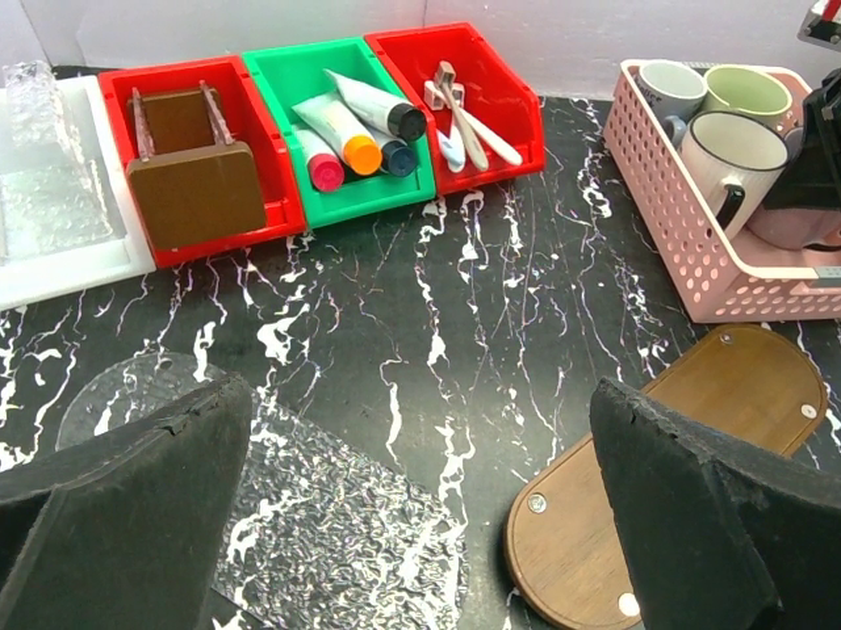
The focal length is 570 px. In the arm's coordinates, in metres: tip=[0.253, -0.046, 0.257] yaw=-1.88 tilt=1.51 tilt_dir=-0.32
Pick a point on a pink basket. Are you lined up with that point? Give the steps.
Pink basket: at (747, 281)
Spot straight below the gripper: (375, 584)
Offset right in the image: about 0.271 m
Offset up in the image: about 0.206 m
Image right, in the arm's axes = (cos(yaw), sin(yaw)) = (cos(-1.88), sin(-1.88)) = (-0.304, -0.953)
Image up, in the arm's axes = (-sin(yaw), cos(yaw)) = (0.953, -0.304)
Move = offset right * image right + offset up * image up = 0.271 * (-0.304, -0.953) + 0.206 * (0.953, -0.304) = (0.114, -0.321) m
Target = tip + move = (0.253, -0.046) + (0.114, -0.321) = (0.367, -0.367) m
Distance to move = sqrt(0.114^2 + (-0.321)^2) = 0.341 m
Lined up (within 0.02 m)? 0.341 >= 0.02, so no
